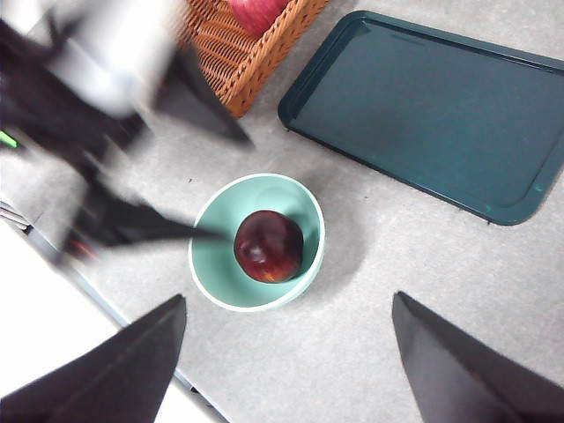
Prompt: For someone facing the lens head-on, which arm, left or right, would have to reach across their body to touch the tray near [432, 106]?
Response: right

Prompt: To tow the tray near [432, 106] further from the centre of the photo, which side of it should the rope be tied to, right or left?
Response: right

